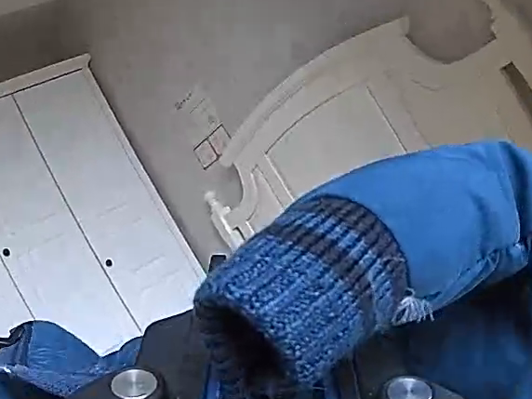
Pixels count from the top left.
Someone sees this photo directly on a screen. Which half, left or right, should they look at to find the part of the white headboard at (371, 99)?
right
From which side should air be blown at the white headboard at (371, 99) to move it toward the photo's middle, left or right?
right
